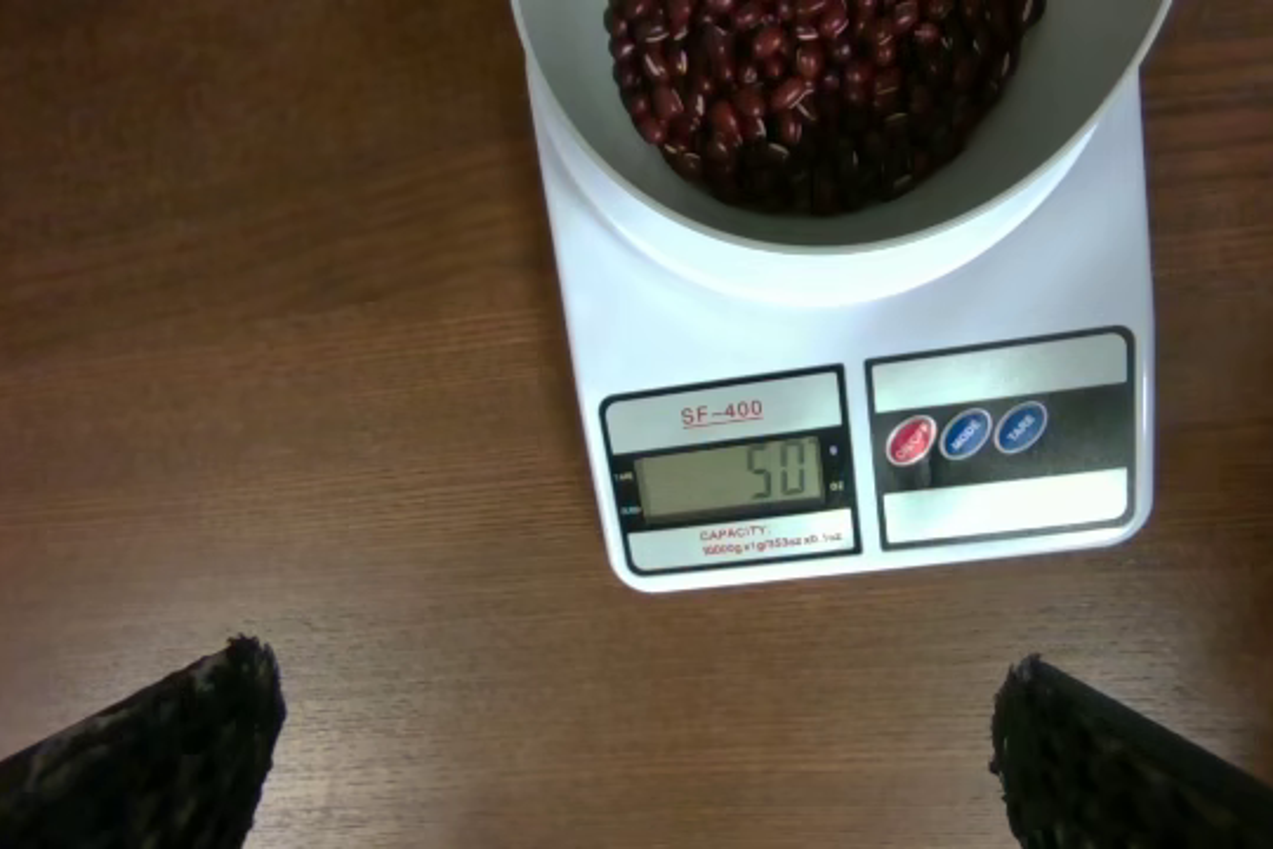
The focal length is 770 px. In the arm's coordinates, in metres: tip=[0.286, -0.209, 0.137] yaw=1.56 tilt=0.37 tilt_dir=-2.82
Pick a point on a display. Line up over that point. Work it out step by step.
Display: at (736, 479)
Where the gripper would land: (702, 495)
Offset right in the picture: about 0.009 m
Offset up in the picture: about 0.005 m
Picture right, in the arm's axes = (cos(yaw), sin(yaw)) = (cos(1.56), sin(1.56)) = (0.011, 1.000)
Picture up, in the arm's axes = (-sin(yaw), cos(yaw)) = (-1.000, 0.011)
Move = offset right * picture right + offset up * picture up = 0.009 * (0.011, 1.000) + 0.005 * (-1.000, 0.011) = (-0.005, 0.009) m
New position = tip + move = (0.286, -0.209) + (-0.005, 0.009) = (0.281, -0.200) m
Distance to move = sqrt((-0.005)^2 + 0.009^2) = 0.010 m
Already lined up (within 0.02 m)? 0.010 < 0.02, so yes
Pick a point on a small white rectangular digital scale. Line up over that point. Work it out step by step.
Small white rectangular digital scale: at (899, 432)
Where the gripper would land: (702, 495)
Offset right in the picture: about 0.054 m
Offset up in the picture: about 0.020 m
Picture right, in the arm's axes = (cos(yaw), sin(yaw)) = (cos(1.56), sin(1.56)) = (0.011, 1.000)
Picture up, in the arm's axes = (-sin(yaw), cos(yaw)) = (-1.000, 0.011)
Move = offset right * picture right + offset up * picture up = 0.054 * (0.011, 1.000) + 0.020 * (-1.000, 0.011) = (-0.019, 0.054) m
New position = tip + move = (0.286, -0.209) + (-0.019, 0.054) = (0.267, -0.155) m
Distance to move = sqrt((-0.019)^2 + 0.054^2) = 0.057 m
Already lined up (within 0.02 m)? 0.057 >= 0.02, so no
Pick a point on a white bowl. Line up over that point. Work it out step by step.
White bowl: at (1005, 175)
Where the gripper would land: (702, 495)
Offset right in the picture: about 0.060 m
Offset up in the picture: about 0.076 m
Picture right, in the arm's axes = (cos(yaw), sin(yaw)) = (cos(1.56), sin(1.56)) = (0.011, 1.000)
Picture up, in the arm's axes = (-sin(yaw), cos(yaw)) = (-1.000, 0.011)
Move = offset right * picture right + offset up * picture up = 0.060 * (0.011, 1.000) + 0.076 * (-1.000, 0.011) = (-0.075, 0.061) m
New position = tip + move = (0.286, -0.209) + (-0.075, 0.061) = (0.211, -0.148) m
Distance to move = sqrt((-0.075)^2 + 0.061^2) = 0.097 m
Already lined up (within 0.02 m)? 0.097 >= 0.02, so no
